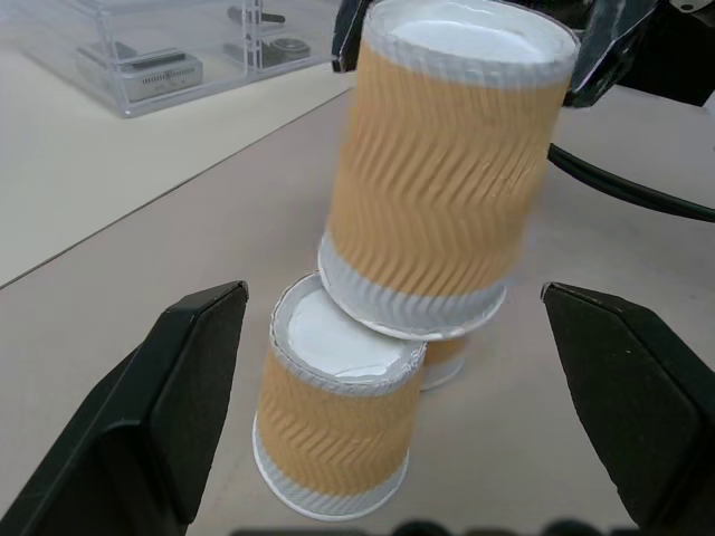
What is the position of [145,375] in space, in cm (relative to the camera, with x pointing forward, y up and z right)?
(6.4, -1.5, -3.1)

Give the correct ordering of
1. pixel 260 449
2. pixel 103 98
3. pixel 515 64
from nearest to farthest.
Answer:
pixel 515 64 → pixel 260 449 → pixel 103 98

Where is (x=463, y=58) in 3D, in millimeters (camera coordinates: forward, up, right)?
(98, 47, 23)

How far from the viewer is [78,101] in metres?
0.419

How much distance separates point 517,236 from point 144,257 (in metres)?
0.227

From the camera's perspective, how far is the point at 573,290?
92 mm

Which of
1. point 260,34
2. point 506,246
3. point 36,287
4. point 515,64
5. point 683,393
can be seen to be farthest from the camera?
point 260,34

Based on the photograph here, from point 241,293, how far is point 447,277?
61 mm

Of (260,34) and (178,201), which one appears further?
(260,34)

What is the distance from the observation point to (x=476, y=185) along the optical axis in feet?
0.372

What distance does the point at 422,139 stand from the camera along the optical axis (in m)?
0.109

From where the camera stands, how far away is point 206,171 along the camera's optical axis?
35.1 cm

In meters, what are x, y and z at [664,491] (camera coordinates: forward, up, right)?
(0.064, -0.032, 0.045)

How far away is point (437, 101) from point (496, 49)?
0.026 meters

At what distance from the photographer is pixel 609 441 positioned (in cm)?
7.6

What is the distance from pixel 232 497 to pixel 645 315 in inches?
6.51

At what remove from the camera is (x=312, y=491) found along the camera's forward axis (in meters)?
0.168

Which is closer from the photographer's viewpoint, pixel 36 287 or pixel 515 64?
pixel 515 64

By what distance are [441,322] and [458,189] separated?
0.150ft

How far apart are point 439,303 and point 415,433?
9.5 centimetres

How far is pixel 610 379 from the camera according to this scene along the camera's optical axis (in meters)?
0.077

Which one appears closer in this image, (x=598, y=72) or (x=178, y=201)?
(x=598, y=72)

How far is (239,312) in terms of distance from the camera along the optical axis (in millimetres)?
96
